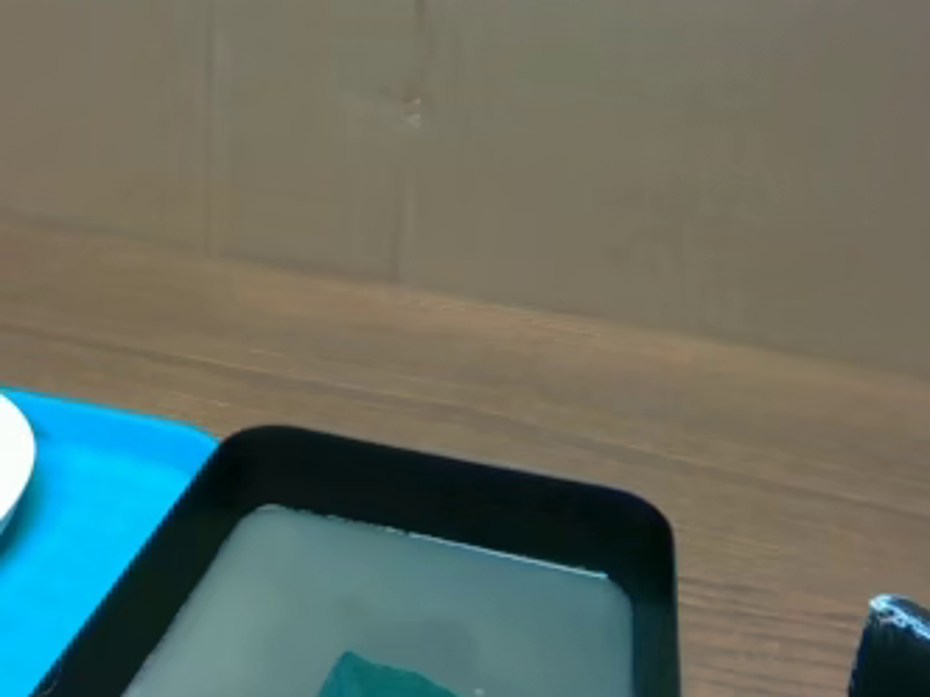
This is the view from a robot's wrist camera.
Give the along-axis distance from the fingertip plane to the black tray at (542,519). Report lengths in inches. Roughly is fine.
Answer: approx. 9in
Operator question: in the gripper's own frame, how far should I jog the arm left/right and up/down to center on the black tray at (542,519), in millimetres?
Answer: right 53mm / down 167mm
